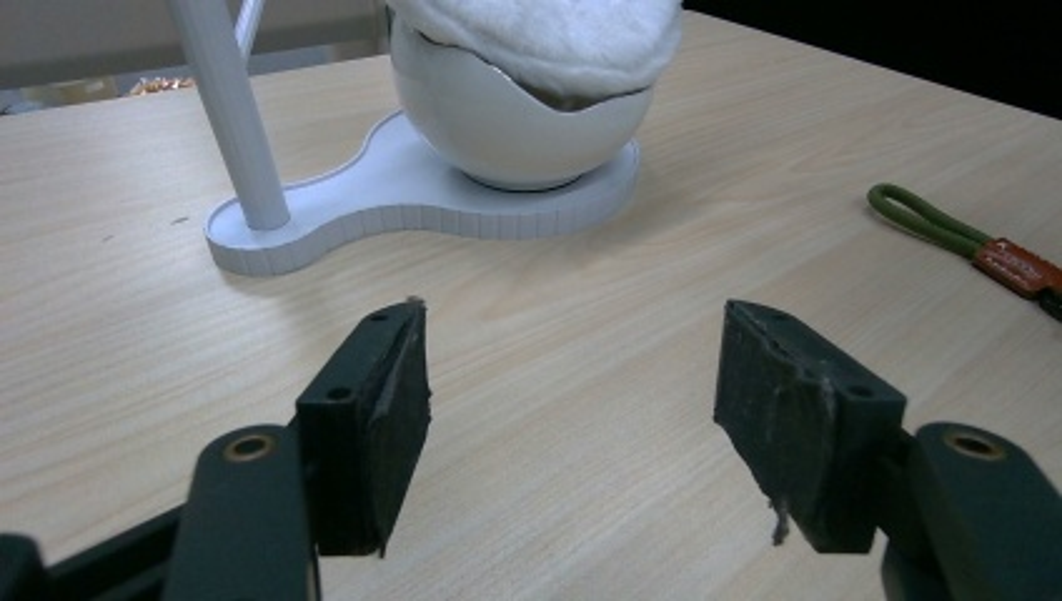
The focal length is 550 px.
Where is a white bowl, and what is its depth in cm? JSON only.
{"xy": [522, 118], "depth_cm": 23.3}
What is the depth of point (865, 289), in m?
0.260
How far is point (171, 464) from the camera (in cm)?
17.4
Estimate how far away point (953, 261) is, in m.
0.281
